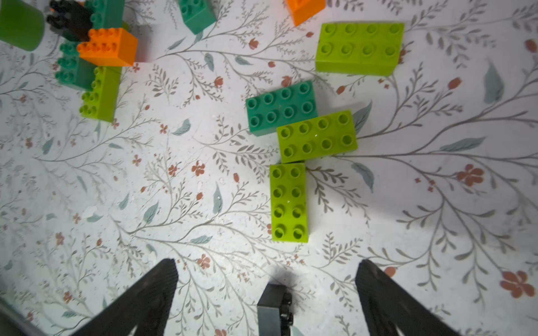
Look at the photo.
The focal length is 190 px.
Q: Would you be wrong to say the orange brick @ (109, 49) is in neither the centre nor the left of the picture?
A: yes
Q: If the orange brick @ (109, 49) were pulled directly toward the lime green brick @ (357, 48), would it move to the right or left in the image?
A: right
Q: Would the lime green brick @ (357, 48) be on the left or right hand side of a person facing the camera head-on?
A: left
